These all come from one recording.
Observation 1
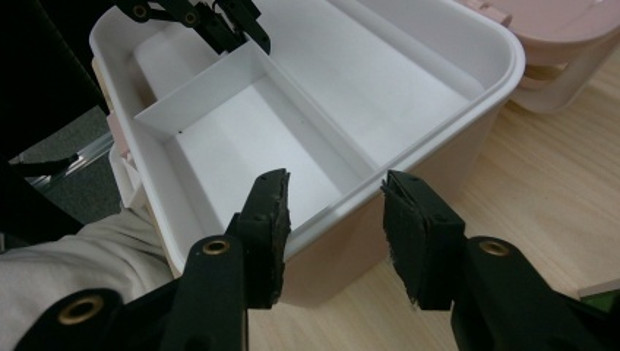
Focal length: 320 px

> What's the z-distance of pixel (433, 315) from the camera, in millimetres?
202 mm
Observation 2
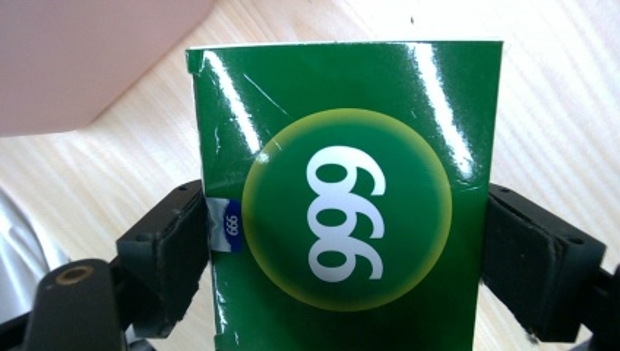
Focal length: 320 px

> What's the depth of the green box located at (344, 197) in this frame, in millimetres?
80 mm
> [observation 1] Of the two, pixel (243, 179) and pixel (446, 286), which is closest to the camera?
Pixel (446, 286)
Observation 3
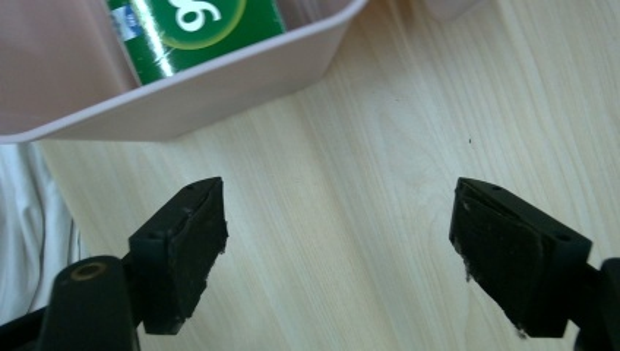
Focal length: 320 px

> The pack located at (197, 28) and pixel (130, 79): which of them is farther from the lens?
Pixel (130, 79)
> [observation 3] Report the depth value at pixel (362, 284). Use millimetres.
250 mm
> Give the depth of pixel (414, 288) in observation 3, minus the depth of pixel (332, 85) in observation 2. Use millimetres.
178 mm
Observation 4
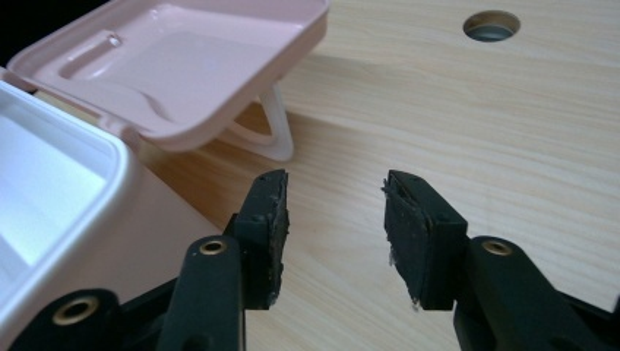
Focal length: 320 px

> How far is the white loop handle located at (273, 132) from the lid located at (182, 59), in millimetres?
104 mm
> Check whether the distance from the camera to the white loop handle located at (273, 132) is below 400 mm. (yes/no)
Yes
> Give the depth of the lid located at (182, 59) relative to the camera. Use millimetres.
259 mm
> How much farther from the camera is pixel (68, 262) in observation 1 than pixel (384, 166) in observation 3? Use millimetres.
47 mm
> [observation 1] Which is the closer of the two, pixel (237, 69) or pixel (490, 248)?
Pixel (490, 248)
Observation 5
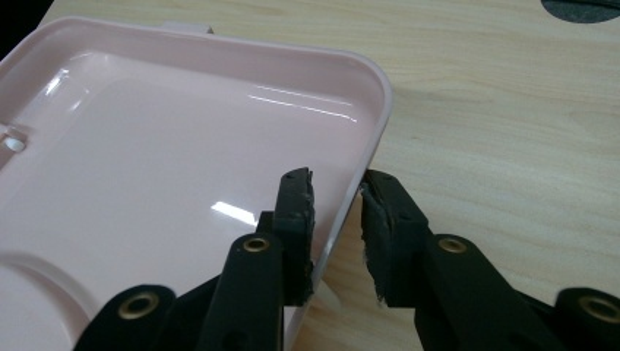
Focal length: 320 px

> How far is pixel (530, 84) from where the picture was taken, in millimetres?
187 mm
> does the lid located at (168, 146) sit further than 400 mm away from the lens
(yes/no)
No
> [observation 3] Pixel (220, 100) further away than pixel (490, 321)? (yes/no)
No
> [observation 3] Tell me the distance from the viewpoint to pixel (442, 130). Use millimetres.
243 mm
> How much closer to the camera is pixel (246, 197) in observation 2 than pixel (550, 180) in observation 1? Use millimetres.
140 mm
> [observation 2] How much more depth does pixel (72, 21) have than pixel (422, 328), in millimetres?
42 mm
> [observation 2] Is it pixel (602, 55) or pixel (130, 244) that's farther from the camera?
Pixel (602, 55)
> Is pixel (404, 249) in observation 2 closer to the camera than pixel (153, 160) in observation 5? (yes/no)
Yes
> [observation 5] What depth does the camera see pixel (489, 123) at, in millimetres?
187 mm
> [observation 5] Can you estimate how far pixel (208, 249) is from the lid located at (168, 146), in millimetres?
67 mm
